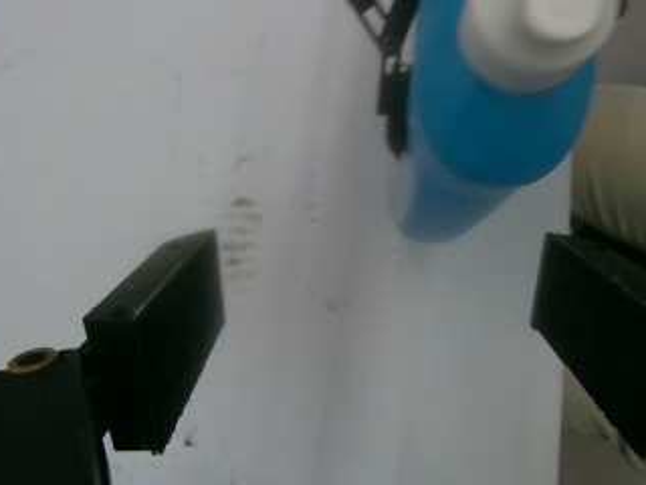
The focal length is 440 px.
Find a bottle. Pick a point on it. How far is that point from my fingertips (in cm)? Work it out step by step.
Where the fingertips would meet: pixel (372, 271), depth ≈ 11.4 cm
Bottle: pixel (503, 65), depth ≈ 10.3 cm
Forward = object depth - fingertip depth = 10.3 - 11.4 = -1.1 cm
Right of the fingertips ≈ 3.0 cm
Down from the fingertips ≈ -4.9 cm
Distance = √(forward² + right² + down²) = √((-1.1)² + 3.0² + (-4.9)²) = 5.8 cm
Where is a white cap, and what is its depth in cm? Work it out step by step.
Position in the image: (529, 39)
Opposite edges: (461, 46), (600, 46)
Size in the image = 600 - 461 = 139 px
Real size ≈ 3.1 cm
Distance = focal length × real size / size in the image = 440 × 3.1 / 139 = 9.8 cm
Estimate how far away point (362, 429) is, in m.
0.306
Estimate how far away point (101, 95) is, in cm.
36.1
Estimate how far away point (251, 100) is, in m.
0.346
